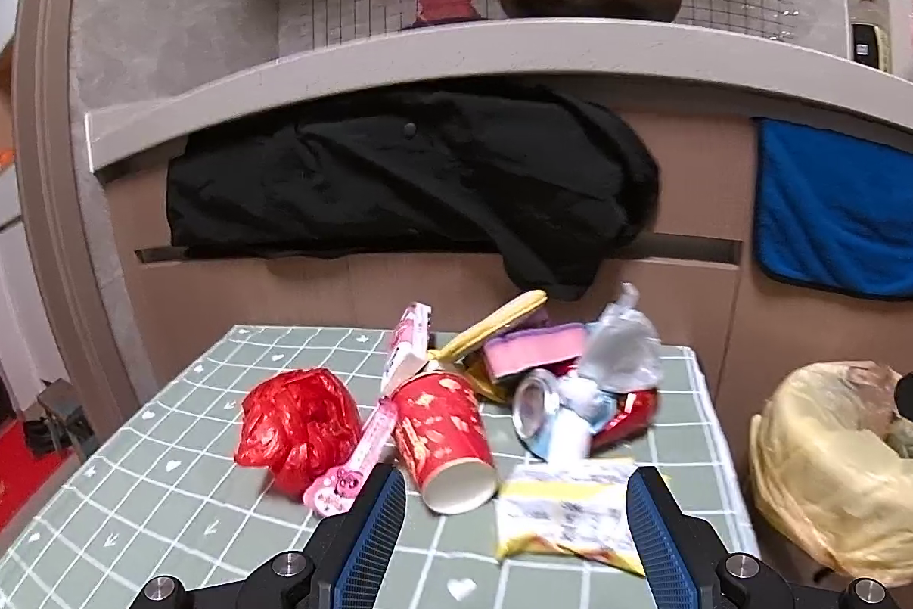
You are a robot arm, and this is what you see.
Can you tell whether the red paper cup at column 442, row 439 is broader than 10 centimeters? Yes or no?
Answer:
no
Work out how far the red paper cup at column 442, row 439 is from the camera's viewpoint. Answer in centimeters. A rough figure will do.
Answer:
~29 centimeters
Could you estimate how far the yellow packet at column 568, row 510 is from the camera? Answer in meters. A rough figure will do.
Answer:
~0.27 meters
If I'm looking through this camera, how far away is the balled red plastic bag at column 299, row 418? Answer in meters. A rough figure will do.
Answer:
~0.30 meters
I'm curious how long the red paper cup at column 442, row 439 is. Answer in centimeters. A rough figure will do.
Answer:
~10 centimeters
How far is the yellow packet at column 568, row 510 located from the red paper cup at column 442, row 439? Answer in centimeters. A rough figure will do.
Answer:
~9 centimeters
